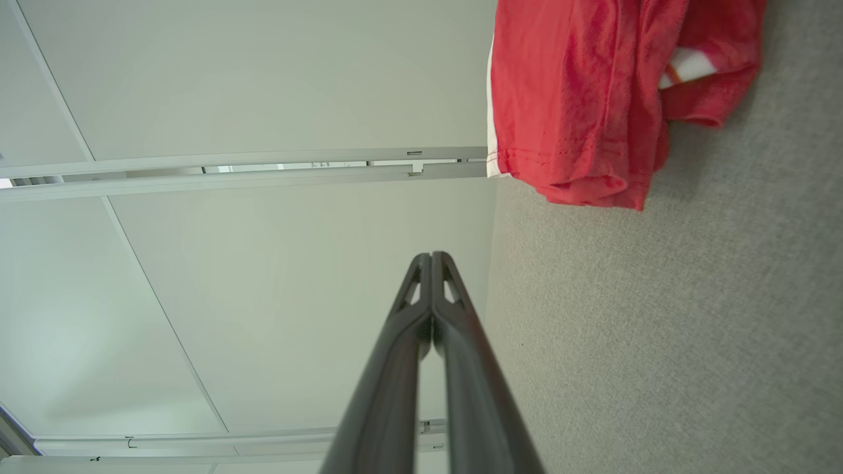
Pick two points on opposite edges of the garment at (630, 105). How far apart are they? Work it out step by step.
True size ~ 14.5 cm
Endpoints: (488, 105), (737, 105)
Apparent size = 737 - 488 = 249 px
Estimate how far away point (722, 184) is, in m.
0.141
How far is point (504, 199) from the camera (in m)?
0.437
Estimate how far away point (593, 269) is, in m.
0.234
